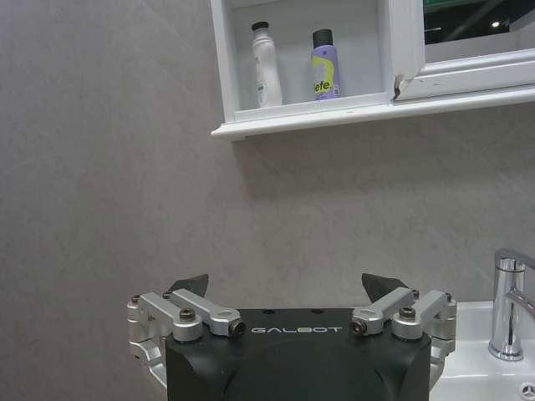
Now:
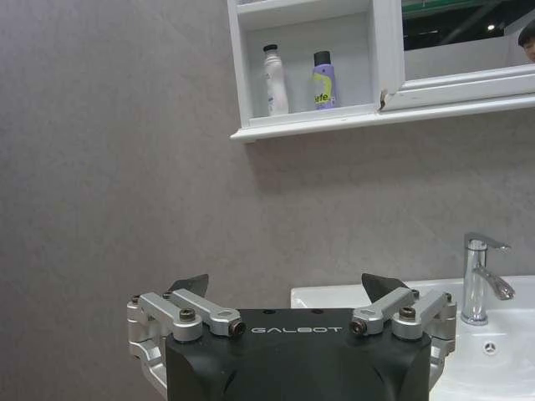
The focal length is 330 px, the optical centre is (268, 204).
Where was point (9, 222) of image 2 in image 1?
out of view
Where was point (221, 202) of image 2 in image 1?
[205, 210]
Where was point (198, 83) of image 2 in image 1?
[177, 70]
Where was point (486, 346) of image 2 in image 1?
[524, 389]
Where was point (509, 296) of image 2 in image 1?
out of view
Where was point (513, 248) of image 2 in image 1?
out of view
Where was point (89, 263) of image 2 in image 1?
[57, 278]
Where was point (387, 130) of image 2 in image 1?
[400, 126]
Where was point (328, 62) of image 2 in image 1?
[330, 42]
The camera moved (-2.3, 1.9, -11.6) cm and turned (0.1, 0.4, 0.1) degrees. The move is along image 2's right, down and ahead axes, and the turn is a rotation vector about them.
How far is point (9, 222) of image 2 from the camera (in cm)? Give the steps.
Match in image 1: out of view, so can't triangulate
Estimated depth ≈ 90.9 cm
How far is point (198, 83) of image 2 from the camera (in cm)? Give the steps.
Match in image 1: (177, 70)
Lens distortion: small
Without the rotation = (177, 70) rotated by (-0.1, -0.4, -0.1) degrees = (174, 71)
Parallax in x = 174 - 198 = -24 px
Pixels from centre = 174 - 268 = -94 px
Depth = (focal length · move right - pixels from centre · move ahead) / parallax = (330 · (-2.3) - (-94) · (-11.6)) / (-24) = (-759 - 1090.4) / (-24) = -1849.4 / (-24) = 77.1 cm
